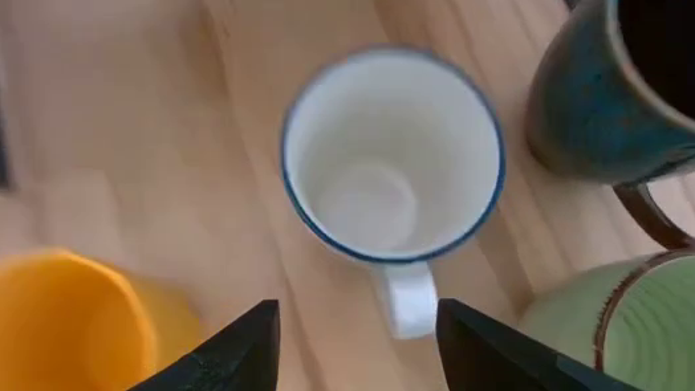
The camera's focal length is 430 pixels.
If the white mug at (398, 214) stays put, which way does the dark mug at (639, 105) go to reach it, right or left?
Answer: left
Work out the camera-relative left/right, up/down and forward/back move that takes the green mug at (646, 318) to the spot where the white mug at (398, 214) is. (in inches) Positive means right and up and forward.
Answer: [-4.8, 2.2, 1.7]
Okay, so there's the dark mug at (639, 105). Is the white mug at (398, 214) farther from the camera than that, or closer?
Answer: farther
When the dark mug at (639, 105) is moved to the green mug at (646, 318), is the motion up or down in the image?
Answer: down
